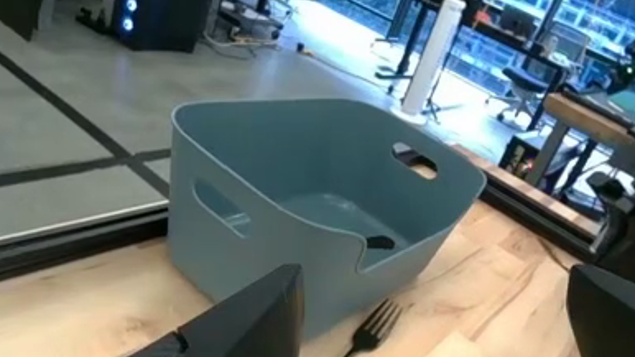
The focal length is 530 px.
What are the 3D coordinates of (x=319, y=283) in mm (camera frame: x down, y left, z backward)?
(69, -3, -351)

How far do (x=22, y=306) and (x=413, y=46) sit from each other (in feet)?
14.262

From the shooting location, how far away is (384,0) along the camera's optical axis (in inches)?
191.93

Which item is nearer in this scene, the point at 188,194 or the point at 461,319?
the point at 188,194

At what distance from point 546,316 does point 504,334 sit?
80 mm

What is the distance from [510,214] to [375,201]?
0.265 m

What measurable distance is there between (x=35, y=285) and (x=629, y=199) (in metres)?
0.505

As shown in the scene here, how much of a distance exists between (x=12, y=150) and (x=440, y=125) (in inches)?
97.45

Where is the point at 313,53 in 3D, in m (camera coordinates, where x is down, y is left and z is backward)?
(-0.946, 0.016, -4.117)

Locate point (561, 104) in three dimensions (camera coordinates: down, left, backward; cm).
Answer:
(-26.7, -87.7, -182.1)

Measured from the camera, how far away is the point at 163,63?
3071 millimetres

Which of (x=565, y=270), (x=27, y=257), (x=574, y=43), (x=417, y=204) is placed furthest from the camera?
(x=574, y=43)

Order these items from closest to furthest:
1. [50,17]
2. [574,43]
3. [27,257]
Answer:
1. [27,257]
2. [50,17]
3. [574,43]

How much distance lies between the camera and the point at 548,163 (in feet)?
6.419

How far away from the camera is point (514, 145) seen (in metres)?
2.528

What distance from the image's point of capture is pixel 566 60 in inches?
145.24

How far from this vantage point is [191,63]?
321.5 centimetres

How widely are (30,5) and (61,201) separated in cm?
147.3

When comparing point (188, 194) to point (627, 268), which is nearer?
point (188, 194)

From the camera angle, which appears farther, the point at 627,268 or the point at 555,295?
the point at 555,295

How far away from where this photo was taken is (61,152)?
6.581 ft

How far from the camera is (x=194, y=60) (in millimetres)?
3293

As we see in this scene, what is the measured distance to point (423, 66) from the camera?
352.8 cm
